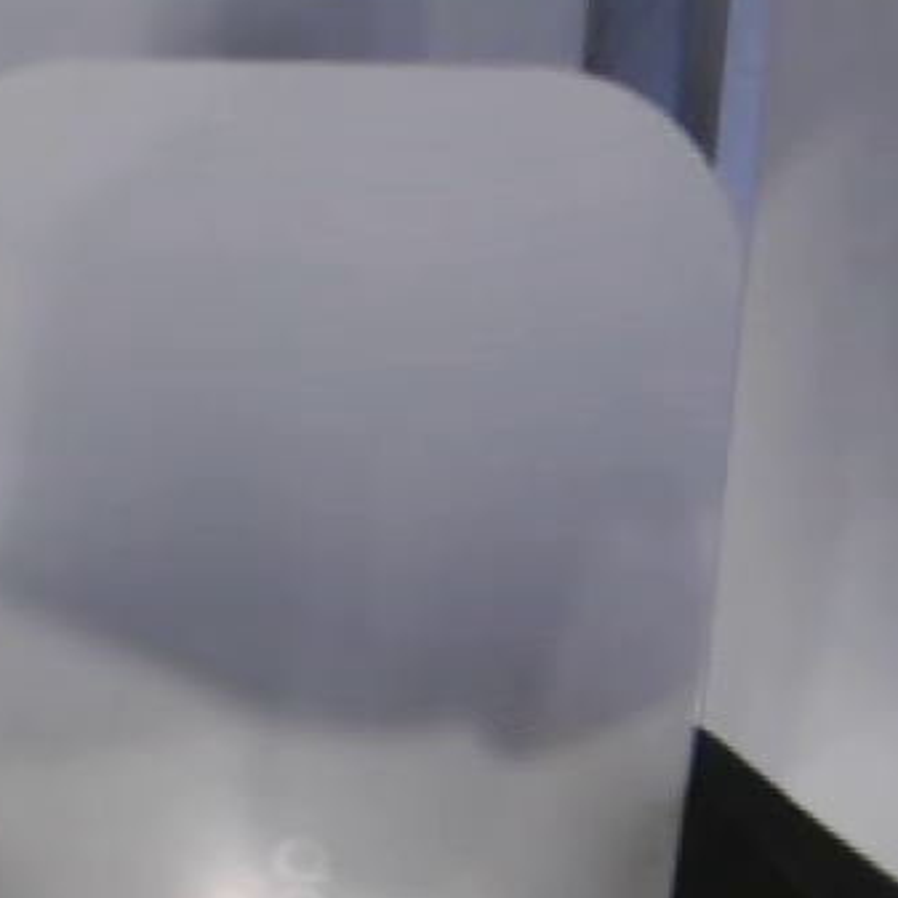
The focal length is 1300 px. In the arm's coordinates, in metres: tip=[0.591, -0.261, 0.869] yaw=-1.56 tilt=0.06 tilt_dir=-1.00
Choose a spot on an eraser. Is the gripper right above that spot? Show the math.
Eraser: at (302, 555)
Where the gripper would land: (294, 809)
Gap right in the image ≈ -0.001 m
Gap up in the image ≈ 0.031 m
Image right, in the arm's axes = (cos(yaw), sin(yaw)) = (cos(-1.56), sin(-1.56)) = (0.011, -1.000)
Image up, in the arm's axes = (-sin(yaw), cos(yaw)) = (1.000, 0.011)
Move = gap right × image right + gap up × image up = -0.001 × (0.011, -1.000) + 0.031 × (1.000, 0.011) = (0.031, 0.001) m
Goal = tip + move = (0.591, -0.261) + (0.031, 0.001) = (0.622, -0.260) m
Length of the move = √(0.031² + 0.001²) = 0.031 m
Lined up (within 0.02 m)? 0.031 ≥ 0.02, so no
